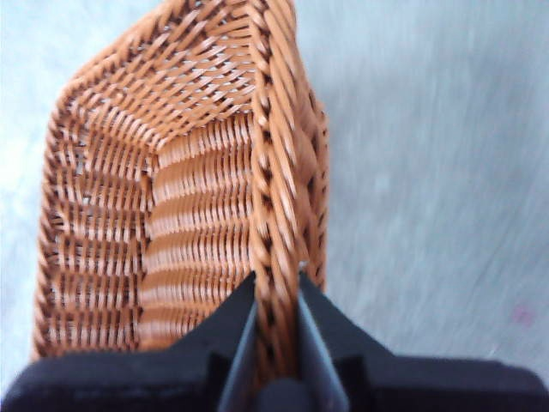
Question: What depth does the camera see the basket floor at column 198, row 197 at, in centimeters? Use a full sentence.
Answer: The camera sees the basket floor at column 198, row 197 at a depth of 24.7 cm.

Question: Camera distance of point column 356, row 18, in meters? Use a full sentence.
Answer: Point column 356, row 18 sits 0.341 m from the camera.

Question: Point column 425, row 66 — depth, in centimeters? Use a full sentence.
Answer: Measured from the camera, point column 425, row 66 is 30.1 cm away.

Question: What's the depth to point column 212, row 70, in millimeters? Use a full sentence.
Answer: Point column 212, row 70 lies at roughly 216 mm from the camera.

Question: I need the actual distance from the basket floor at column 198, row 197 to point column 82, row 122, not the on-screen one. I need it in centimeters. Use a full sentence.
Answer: The actual distance between the basket floor at column 198, row 197 and point column 82, row 122 is close to 9.9 cm.

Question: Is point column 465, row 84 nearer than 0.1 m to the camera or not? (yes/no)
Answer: no

